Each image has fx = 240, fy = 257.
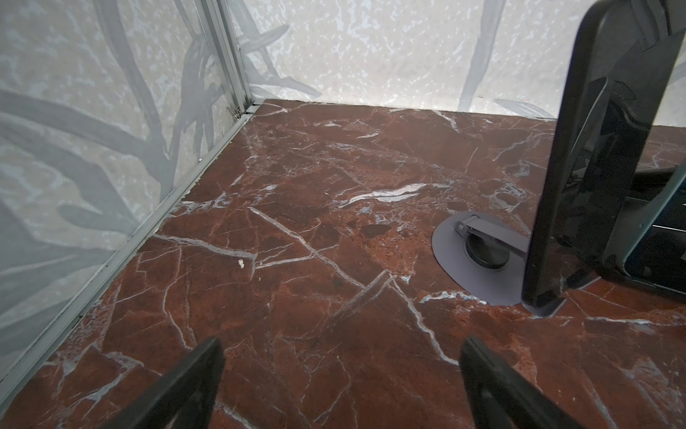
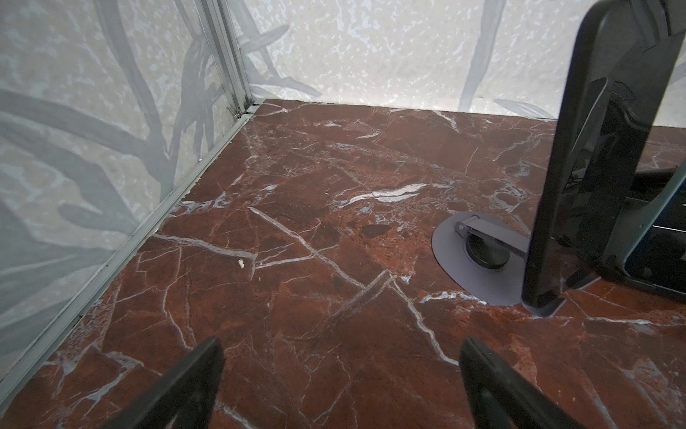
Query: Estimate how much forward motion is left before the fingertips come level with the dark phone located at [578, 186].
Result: 5.0 cm
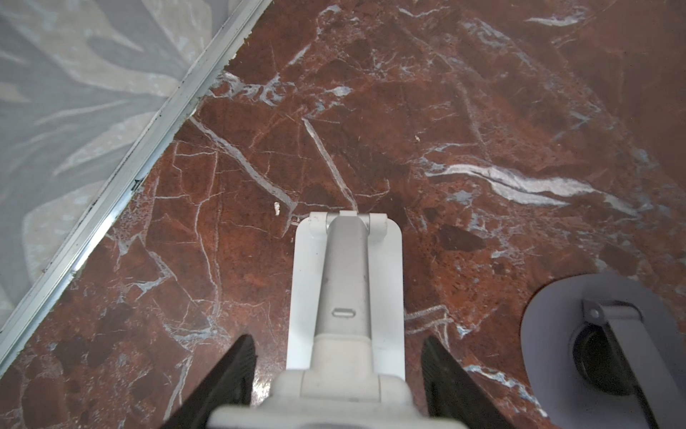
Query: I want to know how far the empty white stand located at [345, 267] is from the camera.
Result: 11.1 cm
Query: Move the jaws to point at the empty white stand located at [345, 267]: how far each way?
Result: right: 0.3 cm and up: 1.7 cm
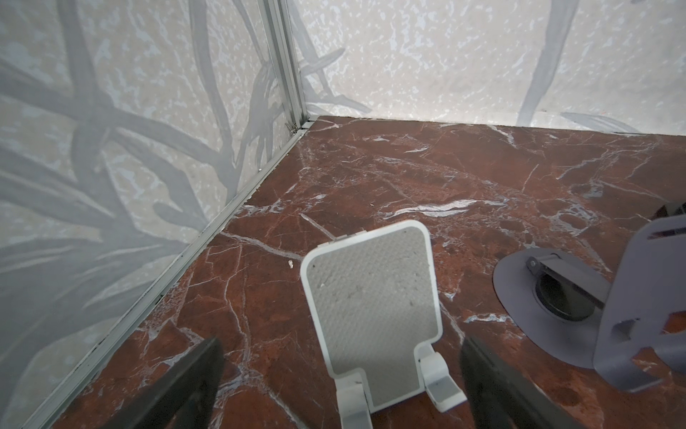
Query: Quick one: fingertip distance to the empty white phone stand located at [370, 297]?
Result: 3.2 cm
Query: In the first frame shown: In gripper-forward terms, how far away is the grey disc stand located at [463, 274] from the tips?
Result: 8.9 cm
